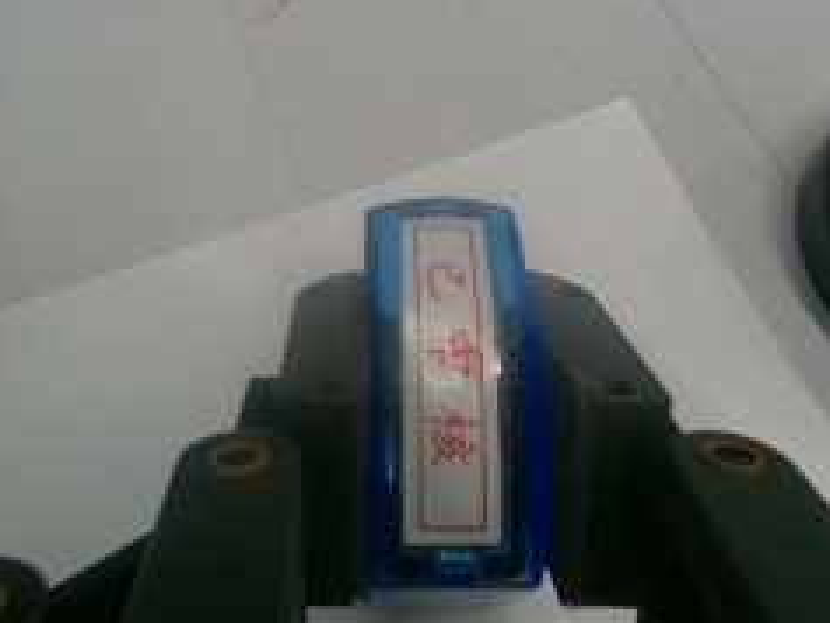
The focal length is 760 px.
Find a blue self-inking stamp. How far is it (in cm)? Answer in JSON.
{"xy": [457, 477], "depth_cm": 8.6}
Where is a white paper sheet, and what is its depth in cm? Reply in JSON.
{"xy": [96, 376], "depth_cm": 14.3}
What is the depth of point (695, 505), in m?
0.07
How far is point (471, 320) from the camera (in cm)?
9.1
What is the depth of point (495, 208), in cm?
10.2
